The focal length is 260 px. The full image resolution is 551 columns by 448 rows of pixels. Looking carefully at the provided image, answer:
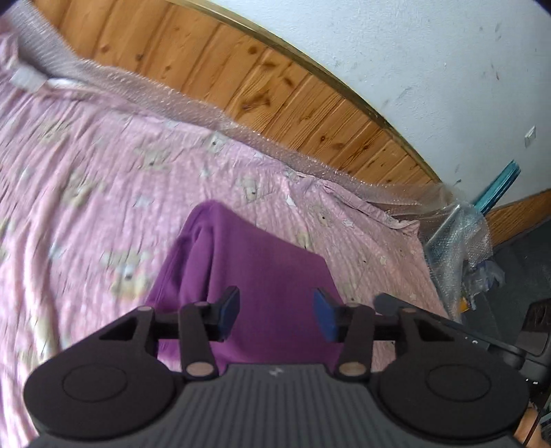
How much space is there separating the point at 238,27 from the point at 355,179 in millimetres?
449

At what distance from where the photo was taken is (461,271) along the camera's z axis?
32.32 inches

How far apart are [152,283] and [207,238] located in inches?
3.00

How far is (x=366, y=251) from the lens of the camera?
0.56 m

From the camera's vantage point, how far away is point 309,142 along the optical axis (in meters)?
0.52

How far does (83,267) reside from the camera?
0.20 m

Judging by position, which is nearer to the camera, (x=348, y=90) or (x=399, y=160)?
(x=348, y=90)

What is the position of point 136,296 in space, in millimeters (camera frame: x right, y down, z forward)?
(-139, 59, 220)

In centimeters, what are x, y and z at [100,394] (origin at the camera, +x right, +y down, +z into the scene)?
(-4.3, 3.9, 4.3)

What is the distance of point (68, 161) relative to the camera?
239mm

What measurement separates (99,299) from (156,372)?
195 millimetres

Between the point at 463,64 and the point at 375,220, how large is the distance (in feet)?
1.67

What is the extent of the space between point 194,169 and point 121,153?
0.12 metres

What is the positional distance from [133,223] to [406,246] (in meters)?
0.76

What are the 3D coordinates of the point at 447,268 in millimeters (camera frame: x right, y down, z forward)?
(644, 128, 825)

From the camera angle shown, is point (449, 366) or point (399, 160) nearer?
point (449, 366)

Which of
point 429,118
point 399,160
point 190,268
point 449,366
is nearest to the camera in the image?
point 449,366

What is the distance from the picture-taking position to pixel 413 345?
0.07 meters

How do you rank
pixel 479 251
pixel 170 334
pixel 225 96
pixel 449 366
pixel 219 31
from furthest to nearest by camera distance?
pixel 479 251 > pixel 225 96 > pixel 219 31 > pixel 170 334 > pixel 449 366

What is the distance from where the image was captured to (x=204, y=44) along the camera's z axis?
0.32 metres

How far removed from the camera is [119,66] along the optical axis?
0.30 meters

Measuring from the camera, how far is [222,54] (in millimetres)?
337
